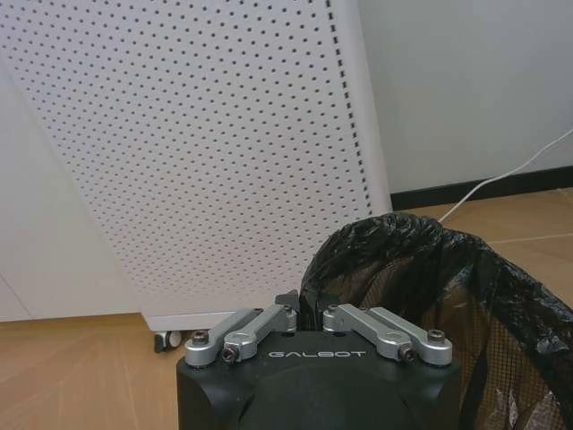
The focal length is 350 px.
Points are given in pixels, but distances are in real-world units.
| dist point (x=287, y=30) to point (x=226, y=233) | 13.0 inches |
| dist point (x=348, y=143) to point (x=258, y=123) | 5.2 inches |
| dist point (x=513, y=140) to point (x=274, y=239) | 29.1 inches |
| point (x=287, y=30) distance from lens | 17.4 inches |
